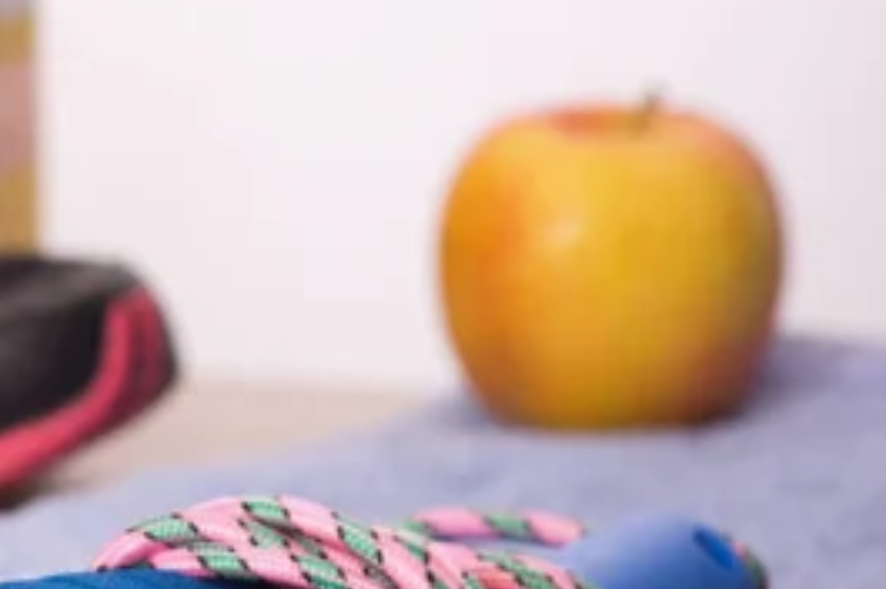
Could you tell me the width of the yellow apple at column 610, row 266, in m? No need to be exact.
Approx. 0.08m.

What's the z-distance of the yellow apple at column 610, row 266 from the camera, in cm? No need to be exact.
Approx. 131cm.

